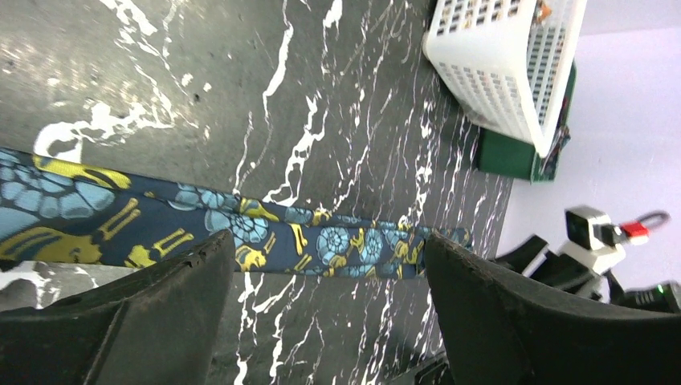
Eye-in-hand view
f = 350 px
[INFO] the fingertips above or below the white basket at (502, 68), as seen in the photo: Below.
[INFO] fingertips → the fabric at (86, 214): 0.098 m.
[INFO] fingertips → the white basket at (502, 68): 0.238 m.
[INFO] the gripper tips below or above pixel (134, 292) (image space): Above.
